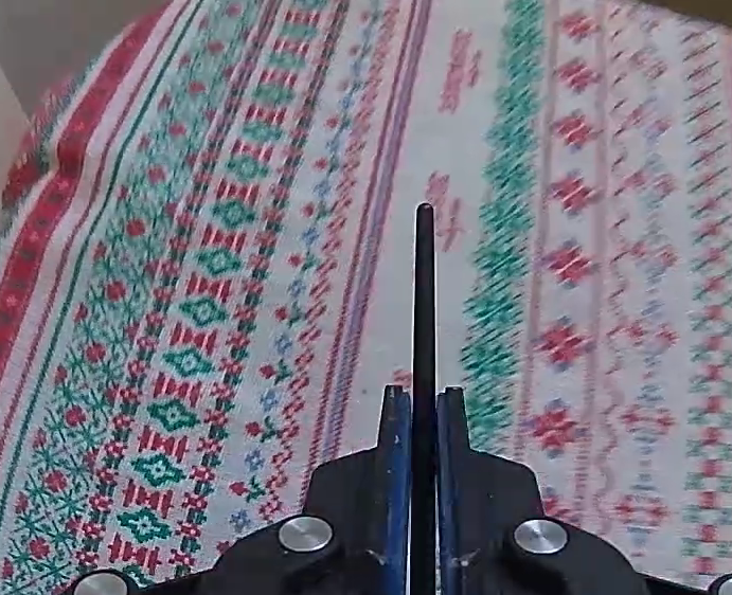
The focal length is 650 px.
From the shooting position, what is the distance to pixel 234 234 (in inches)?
9.14

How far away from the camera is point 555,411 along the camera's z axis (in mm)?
210

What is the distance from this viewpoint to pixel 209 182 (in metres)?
0.24

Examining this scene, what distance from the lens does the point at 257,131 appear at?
24.9 centimetres

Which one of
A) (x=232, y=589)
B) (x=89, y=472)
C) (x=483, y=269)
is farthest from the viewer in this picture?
(x=483, y=269)

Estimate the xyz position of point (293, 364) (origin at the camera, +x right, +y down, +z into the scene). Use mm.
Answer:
(-24, 22, 214)

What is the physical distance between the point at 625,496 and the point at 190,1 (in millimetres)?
277

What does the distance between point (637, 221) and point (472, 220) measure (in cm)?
6.6

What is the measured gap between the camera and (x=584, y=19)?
273 millimetres

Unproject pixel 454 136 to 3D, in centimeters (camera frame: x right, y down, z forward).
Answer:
(3.5, -6.4, 25.0)

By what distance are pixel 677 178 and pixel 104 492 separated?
0.25 metres

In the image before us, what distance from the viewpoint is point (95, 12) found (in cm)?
39.4

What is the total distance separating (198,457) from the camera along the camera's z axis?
0.20 meters

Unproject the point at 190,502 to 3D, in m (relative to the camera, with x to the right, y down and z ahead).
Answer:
(-0.056, 0.065, 0.195)

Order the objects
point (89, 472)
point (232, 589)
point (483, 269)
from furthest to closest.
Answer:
point (483, 269), point (89, 472), point (232, 589)

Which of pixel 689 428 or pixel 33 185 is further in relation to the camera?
pixel 33 185

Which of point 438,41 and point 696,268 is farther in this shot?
point 438,41

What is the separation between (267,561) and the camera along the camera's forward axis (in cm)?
7.6

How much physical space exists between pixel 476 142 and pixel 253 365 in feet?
0.40

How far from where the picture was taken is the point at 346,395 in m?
0.21

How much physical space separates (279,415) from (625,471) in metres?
0.12

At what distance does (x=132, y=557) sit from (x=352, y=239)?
133 mm

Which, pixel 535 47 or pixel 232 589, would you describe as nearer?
pixel 232 589
